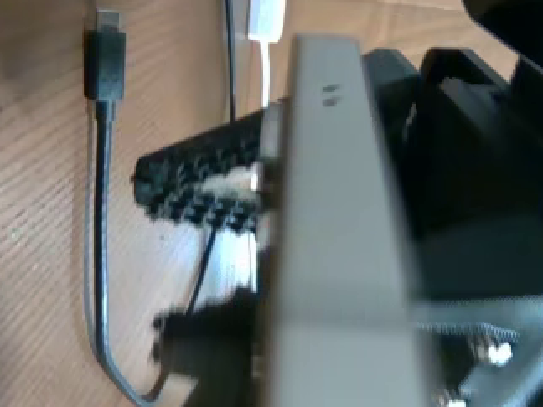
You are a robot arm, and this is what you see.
Question: From the camera, how far is the spot at (76,309)? [cm] Round it. Return JSON.
Answer: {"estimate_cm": 20}

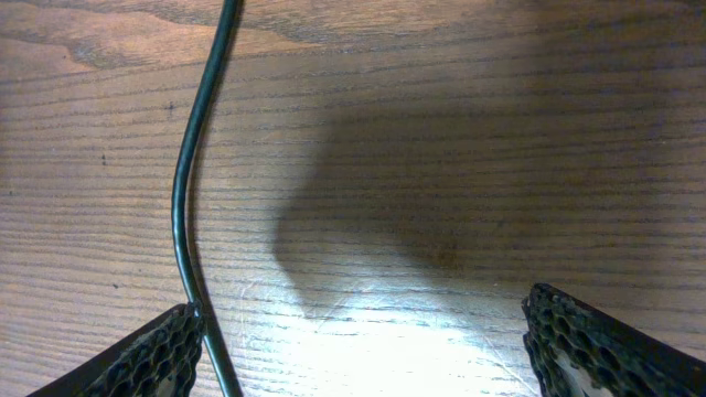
Question: From the camera, how far is the spot at (671,263)? [cm] Round it. Return JSON.
Answer: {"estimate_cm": 10}

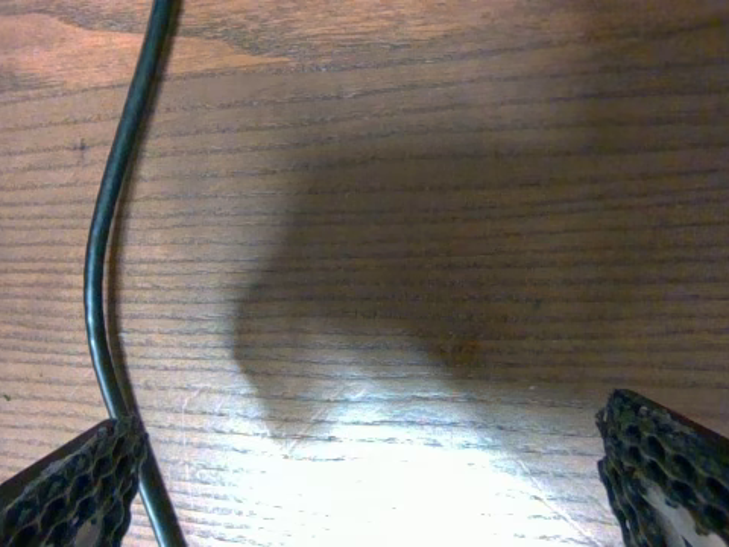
Question: From the camera, how far is the spot at (492,199)? [cm] Round it. Return JSON.
Answer: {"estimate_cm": 11}

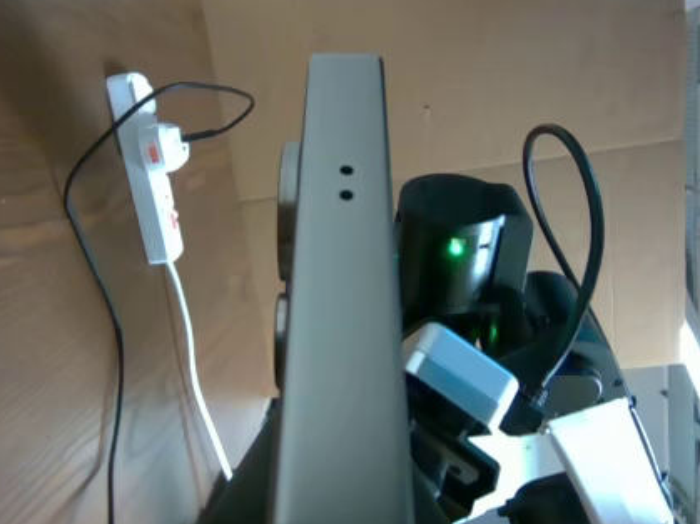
Question: From the camera, how far is the spot at (446,221)? [cm] Round it. Return JSON.
Answer: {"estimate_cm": 28}

